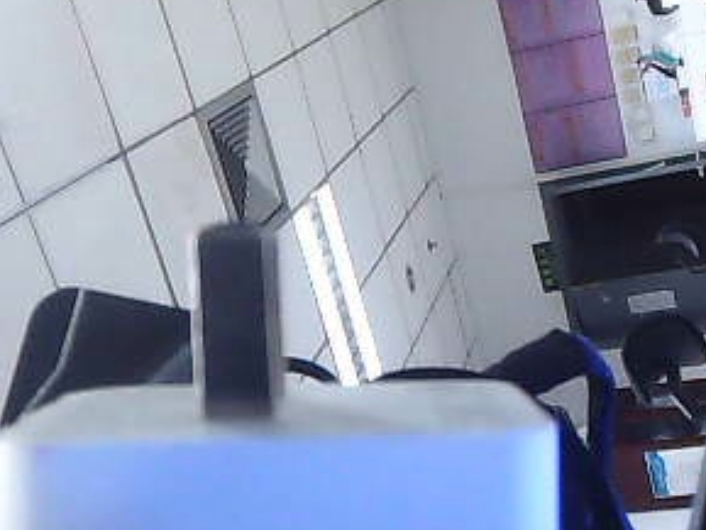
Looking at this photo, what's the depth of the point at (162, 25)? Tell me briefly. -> The depth at the point at (162, 25) is 4.1 m.
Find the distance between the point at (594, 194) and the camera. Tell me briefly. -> The depth at the point at (594, 194) is 6.6 m.
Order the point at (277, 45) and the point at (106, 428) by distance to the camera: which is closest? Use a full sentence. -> Of the two, the point at (277, 45) and the point at (106, 428), the one nearest the camera is the point at (106, 428).
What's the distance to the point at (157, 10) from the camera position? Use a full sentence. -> The distance between the lens and the point at (157, 10) is 4.1 m.
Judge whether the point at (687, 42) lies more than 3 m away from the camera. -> yes
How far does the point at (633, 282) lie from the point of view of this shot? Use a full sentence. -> The point at (633, 282) lies at roughly 6.7 m from the camera.
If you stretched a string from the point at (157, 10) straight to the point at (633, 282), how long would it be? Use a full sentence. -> The distance of the point at (157, 10) from the point at (633, 282) is about 3.7 m.
